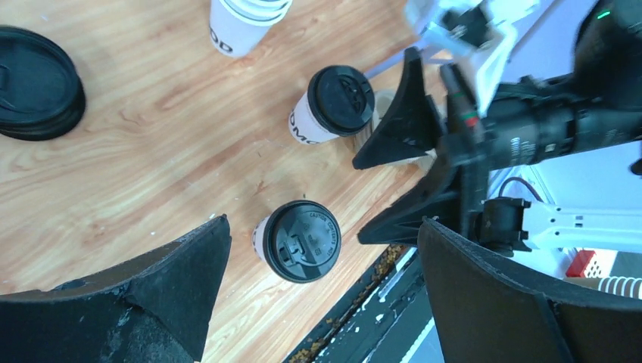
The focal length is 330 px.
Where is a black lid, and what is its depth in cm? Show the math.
Position in the image: (340, 90)
Endpoints: (316, 73), (366, 124)
Size in the image = sqrt((366 - 316)^2 + (124 - 73)^2) = 71 px
Physical size ≈ 8.5 cm
Distance from the camera = focal length * physical size / size in the image = 330 * 8.5 / 71 = 39.5 cm
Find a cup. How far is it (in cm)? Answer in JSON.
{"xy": [237, 30], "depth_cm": 38.8}
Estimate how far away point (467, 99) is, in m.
0.20
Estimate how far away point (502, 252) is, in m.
0.51
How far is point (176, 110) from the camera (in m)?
0.42
